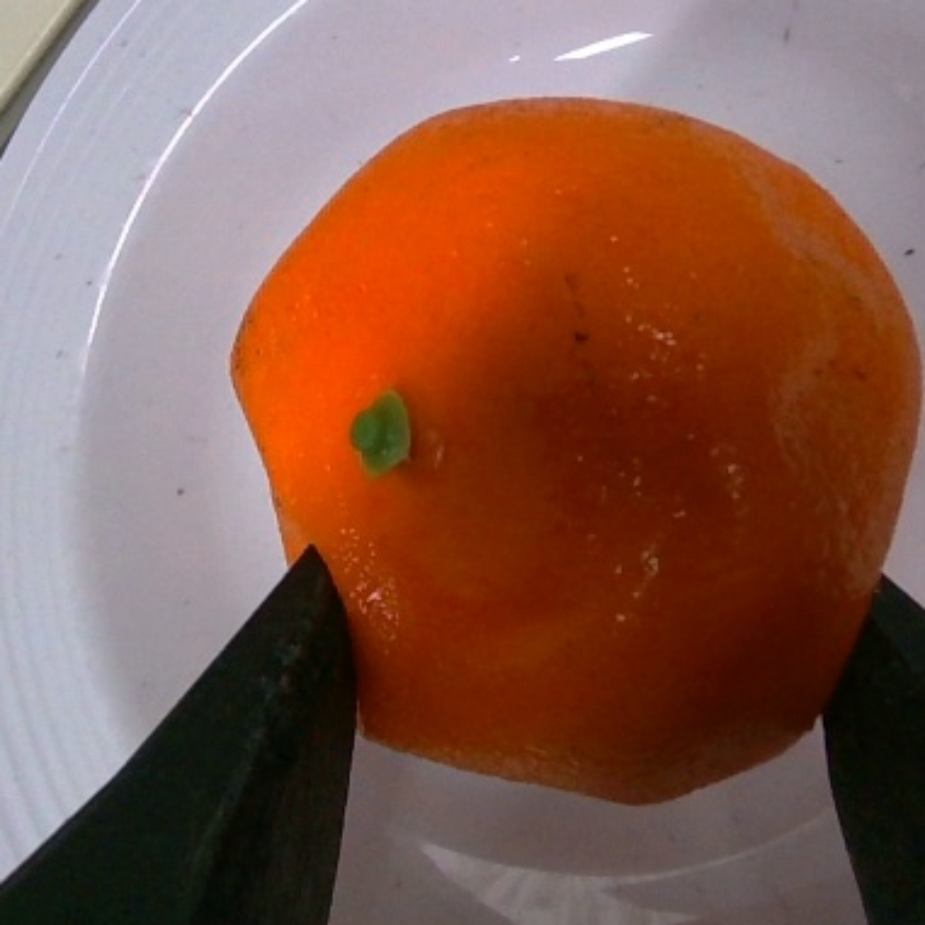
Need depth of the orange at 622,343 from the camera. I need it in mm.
77 mm
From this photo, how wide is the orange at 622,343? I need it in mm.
63 mm
